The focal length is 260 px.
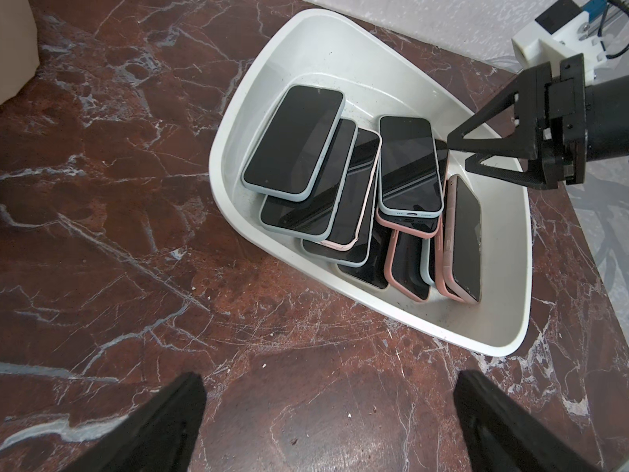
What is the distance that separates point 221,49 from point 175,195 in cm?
18.7

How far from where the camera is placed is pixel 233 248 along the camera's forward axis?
26.5 cm

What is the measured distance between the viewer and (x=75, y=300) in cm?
21.4

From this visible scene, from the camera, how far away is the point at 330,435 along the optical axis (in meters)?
0.242

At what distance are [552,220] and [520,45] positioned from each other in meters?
0.391

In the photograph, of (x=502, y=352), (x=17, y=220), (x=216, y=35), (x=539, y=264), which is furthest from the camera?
(x=539, y=264)

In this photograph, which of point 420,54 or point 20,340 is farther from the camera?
point 420,54

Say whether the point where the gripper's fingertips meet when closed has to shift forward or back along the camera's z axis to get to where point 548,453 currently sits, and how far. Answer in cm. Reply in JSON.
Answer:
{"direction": "back", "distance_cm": 4.0}

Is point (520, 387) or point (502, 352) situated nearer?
point (502, 352)

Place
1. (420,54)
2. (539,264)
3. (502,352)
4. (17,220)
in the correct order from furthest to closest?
(420,54)
(539,264)
(502,352)
(17,220)

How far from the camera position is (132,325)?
22.1 centimetres

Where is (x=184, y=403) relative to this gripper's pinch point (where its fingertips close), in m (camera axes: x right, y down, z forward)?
(-0.047, 0.000, -0.008)

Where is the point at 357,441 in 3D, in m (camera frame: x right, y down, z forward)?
(0.041, 0.182, 0.249)

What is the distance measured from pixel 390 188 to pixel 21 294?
334 mm

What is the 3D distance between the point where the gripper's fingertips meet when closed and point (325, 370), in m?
0.178

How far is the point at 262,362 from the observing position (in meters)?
0.242

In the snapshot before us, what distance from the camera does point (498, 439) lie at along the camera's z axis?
0.070 m

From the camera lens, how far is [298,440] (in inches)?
9.16

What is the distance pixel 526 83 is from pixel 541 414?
39.7 cm

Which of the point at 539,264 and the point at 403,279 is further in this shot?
the point at 539,264

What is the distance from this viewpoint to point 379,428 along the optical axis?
0.260 metres

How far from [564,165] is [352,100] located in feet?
0.855

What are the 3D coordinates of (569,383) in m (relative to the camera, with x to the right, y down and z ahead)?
(0.388, 0.210, 0.381)

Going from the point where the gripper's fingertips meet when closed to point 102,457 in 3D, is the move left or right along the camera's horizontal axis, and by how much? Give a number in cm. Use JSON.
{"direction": "left", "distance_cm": 5.3}

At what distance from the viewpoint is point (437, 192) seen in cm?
30.7

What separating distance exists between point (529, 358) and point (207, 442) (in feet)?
1.393

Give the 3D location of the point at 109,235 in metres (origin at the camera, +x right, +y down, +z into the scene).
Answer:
(-0.173, -0.001, 0.233)
